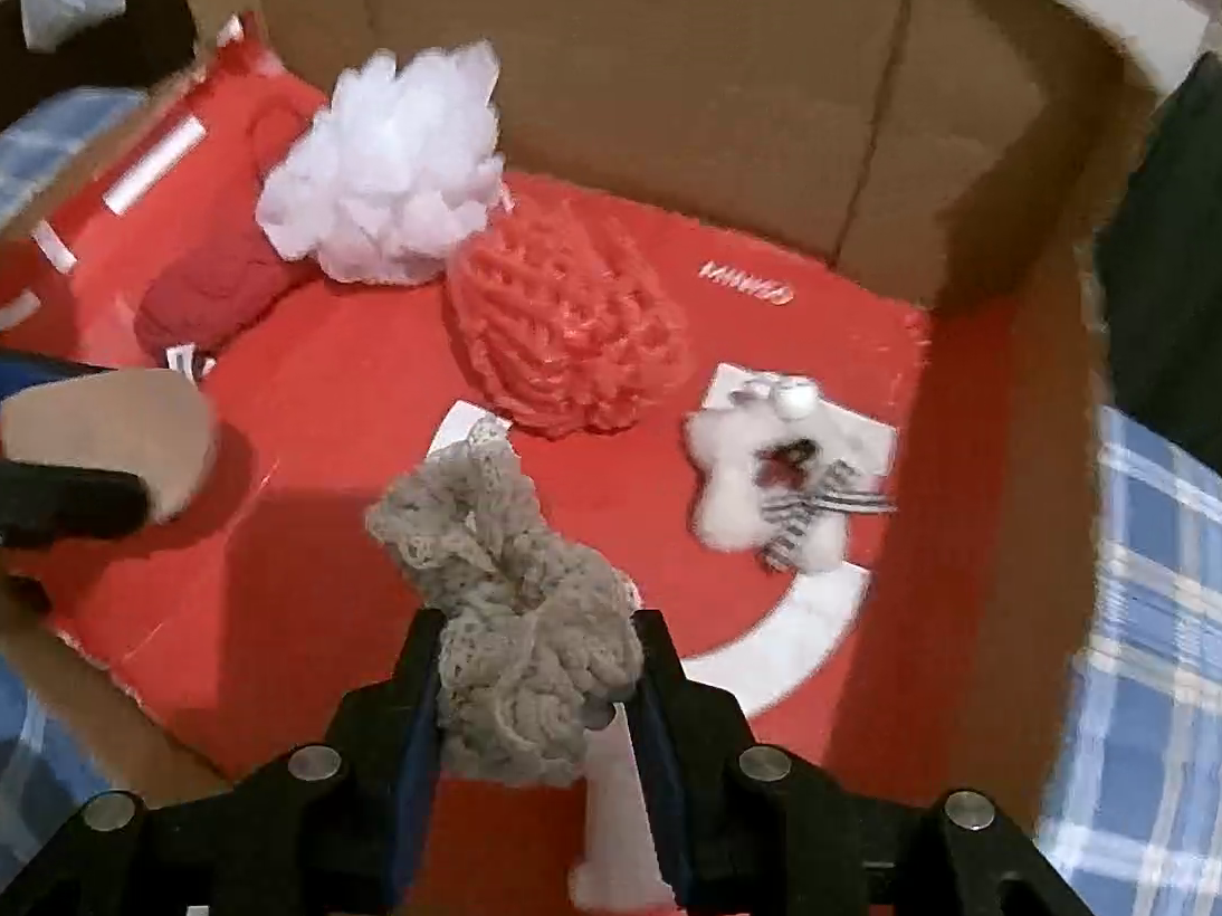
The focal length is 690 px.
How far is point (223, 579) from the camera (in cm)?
19.2
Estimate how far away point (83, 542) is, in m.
0.197
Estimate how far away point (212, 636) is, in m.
0.182
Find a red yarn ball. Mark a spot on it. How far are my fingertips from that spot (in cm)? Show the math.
Where the fingertips would meet: pixel (538, 645), depth ≈ 12.9 cm
Red yarn ball: pixel (572, 335), depth ≈ 17.5 cm
Forward = object depth - fingertip depth = 17.5 - 12.9 = 4.6 cm
Right of the fingertips ≈ 0.9 cm
Down from the fingertips ≈ -6.7 cm
Total distance = sqrt(forward^2 + right^2 + down^2) = sqrt(4.6^2 + 0.9^2 + (-6.7)^2) = 8.2 cm
